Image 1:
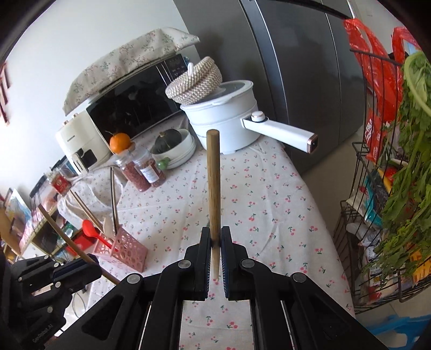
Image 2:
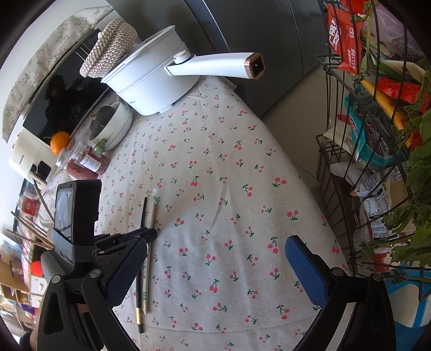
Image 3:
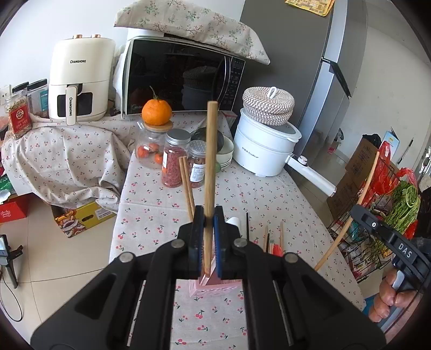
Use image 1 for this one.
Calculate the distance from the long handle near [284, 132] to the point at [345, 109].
approx. 65.7 cm

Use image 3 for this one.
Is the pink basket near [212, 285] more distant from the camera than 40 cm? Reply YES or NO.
NO

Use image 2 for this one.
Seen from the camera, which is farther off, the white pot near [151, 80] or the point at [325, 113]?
the point at [325, 113]

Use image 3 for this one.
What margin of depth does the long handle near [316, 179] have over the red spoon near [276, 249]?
approx. 13.1 cm

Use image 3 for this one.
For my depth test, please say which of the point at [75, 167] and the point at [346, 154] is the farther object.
the point at [346, 154]

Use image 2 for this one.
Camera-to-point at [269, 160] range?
approx. 21.2 cm

